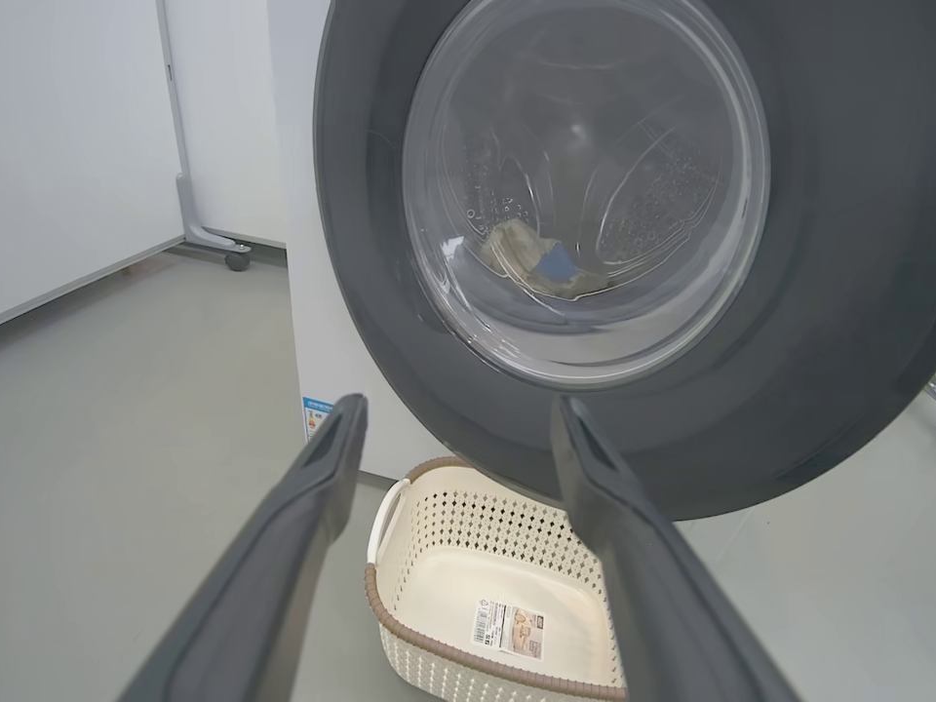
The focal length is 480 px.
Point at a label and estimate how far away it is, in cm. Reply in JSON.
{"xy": [508, 630], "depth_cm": 53.2}
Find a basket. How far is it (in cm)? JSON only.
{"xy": [473, 547], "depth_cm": 60.7}
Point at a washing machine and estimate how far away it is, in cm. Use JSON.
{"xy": [650, 203], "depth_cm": 45.1}
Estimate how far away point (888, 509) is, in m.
0.75
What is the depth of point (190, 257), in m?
1.30
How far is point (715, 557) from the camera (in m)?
0.60
